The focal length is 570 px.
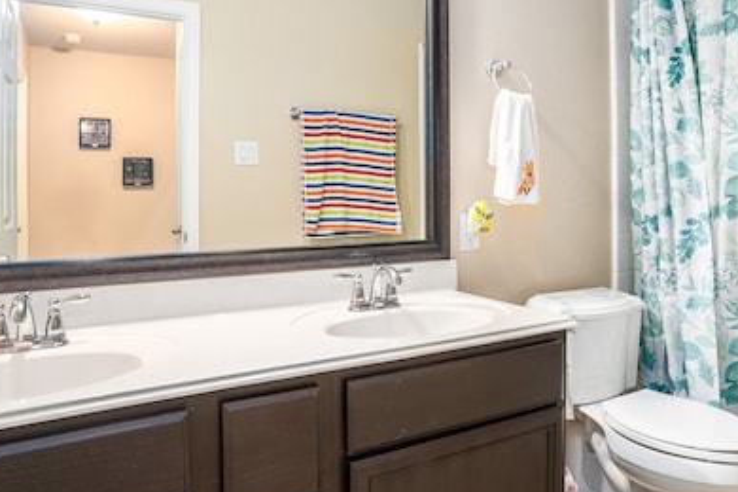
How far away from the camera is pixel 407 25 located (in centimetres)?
181

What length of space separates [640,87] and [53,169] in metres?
1.99

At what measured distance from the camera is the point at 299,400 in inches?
44.5

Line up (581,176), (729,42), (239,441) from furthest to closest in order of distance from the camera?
(581,176) > (729,42) > (239,441)

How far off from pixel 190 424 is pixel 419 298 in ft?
2.82

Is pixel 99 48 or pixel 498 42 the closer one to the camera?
pixel 99 48

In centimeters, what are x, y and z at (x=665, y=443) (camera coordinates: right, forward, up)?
(84, 156, -56)

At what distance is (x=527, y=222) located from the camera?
2.08m

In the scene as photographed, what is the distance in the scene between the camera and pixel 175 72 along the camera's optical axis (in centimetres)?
154

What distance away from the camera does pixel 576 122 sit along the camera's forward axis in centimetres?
217

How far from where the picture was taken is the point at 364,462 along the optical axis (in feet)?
3.93

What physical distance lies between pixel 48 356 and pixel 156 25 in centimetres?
84

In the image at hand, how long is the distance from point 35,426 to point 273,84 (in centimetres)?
105

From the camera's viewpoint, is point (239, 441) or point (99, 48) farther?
point (99, 48)

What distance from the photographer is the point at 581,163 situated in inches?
86.3

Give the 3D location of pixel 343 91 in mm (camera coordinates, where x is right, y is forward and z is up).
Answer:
(-72, 1745, 473)

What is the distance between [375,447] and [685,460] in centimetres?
92

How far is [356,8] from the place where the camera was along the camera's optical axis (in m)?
1.76

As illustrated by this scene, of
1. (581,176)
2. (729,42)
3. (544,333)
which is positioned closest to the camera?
(544,333)

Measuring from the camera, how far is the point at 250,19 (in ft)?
5.31

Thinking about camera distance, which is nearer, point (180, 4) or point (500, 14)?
point (180, 4)

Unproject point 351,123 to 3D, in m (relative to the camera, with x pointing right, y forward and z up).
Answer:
(-0.05, 1.77, 0.38)

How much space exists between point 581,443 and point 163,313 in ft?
4.93
